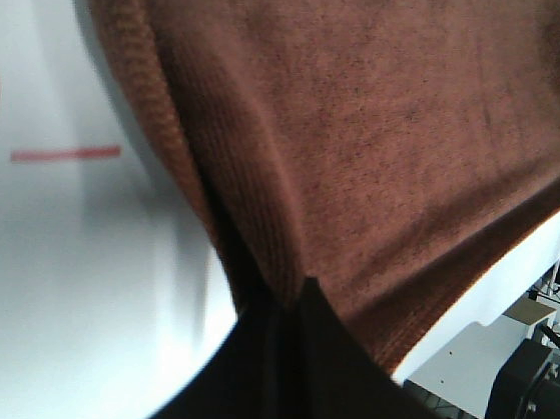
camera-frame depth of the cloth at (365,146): 186 millimetres.
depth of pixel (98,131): 115 millimetres.
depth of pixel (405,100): 202 millimetres.
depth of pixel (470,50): 237 millimetres.
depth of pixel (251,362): 82 millimetres.
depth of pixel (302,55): 155 millimetres.
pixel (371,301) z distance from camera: 199 millimetres.
